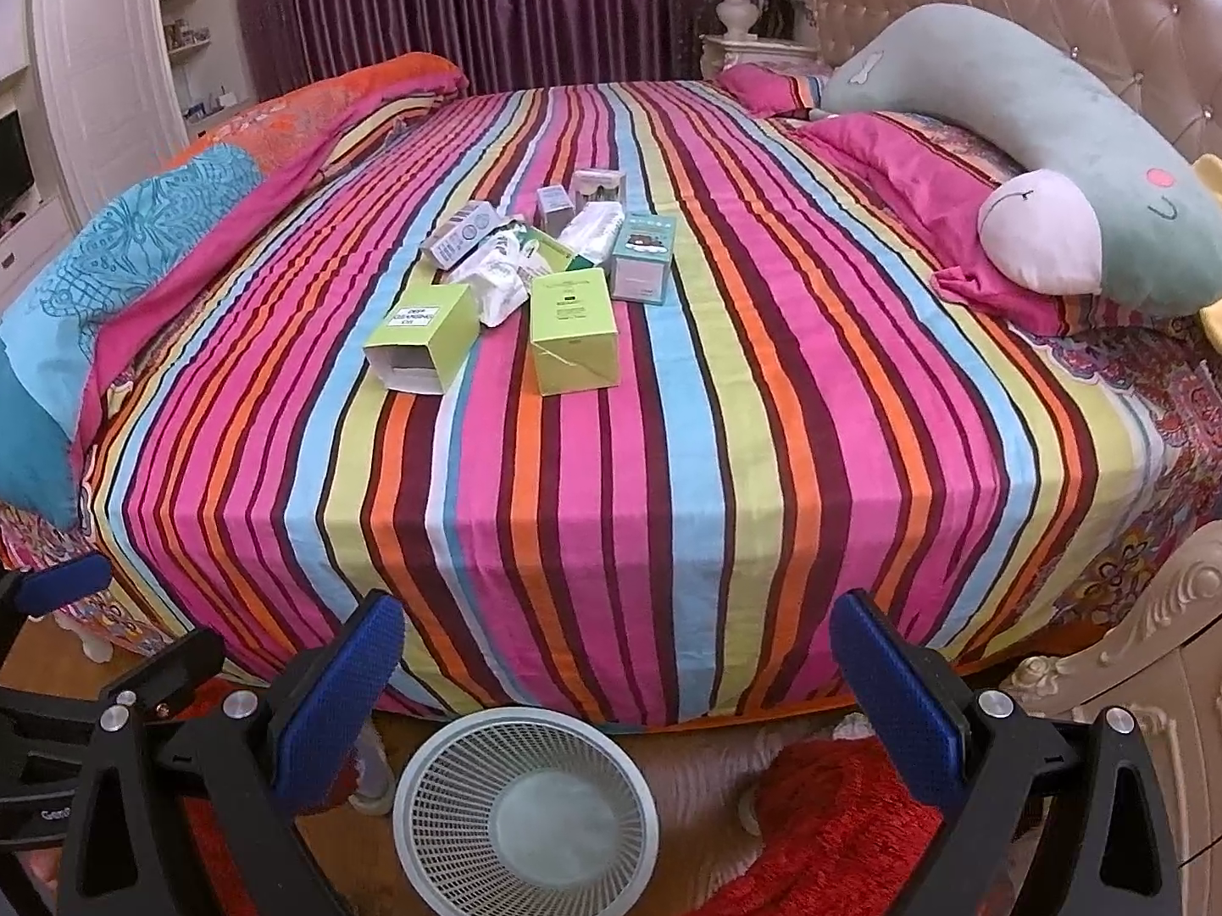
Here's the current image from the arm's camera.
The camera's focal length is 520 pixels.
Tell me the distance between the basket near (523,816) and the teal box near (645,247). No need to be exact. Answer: about 26 in
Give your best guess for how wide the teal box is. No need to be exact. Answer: about 2 in
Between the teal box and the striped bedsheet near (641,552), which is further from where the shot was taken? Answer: the teal box
